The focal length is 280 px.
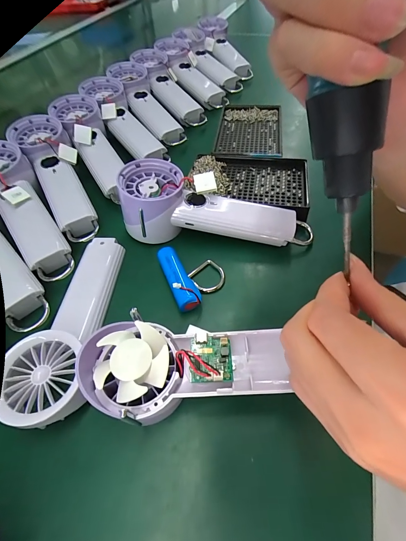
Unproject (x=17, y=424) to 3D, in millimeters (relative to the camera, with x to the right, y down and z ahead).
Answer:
(-113, 94, 171)

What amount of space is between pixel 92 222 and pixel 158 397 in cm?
20.4

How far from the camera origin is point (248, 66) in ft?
1.75

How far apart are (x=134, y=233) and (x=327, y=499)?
0.26 m

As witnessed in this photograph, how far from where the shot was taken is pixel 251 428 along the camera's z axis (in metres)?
0.19

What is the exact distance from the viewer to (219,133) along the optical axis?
407 millimetres

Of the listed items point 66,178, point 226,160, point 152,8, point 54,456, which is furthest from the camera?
point 152,8

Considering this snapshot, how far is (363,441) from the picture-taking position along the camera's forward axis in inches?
4.05

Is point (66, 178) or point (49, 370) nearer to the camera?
point (49, 370)

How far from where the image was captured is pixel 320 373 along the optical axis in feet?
0.39

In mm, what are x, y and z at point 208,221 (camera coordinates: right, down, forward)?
(6, -47, 267)

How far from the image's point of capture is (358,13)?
0.307ft

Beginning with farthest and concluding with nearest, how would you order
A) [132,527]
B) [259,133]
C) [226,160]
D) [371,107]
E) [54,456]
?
[259,133]
[226,160]
[54,456]
[132,527]
[371,107]

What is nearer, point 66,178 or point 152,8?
point 66,178

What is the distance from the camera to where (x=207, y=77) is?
49.5cm

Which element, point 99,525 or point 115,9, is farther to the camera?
point 115,9

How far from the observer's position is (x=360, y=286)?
146 mm

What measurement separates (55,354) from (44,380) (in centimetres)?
1.8

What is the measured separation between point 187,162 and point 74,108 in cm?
16.9

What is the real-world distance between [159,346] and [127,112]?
361mm

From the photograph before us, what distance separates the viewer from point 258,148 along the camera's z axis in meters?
0.38

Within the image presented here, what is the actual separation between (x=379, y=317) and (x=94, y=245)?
25.0cm

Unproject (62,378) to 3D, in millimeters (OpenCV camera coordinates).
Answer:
(-96, 74, 192)
